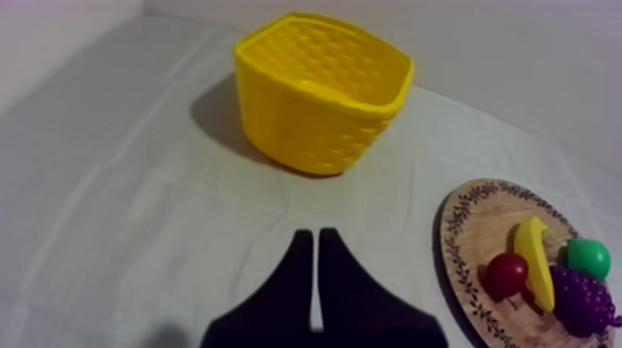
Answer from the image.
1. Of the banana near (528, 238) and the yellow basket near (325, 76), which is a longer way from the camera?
the yellow basket
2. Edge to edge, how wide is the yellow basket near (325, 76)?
176 millimetres
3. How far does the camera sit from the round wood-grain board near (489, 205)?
450 millimetres
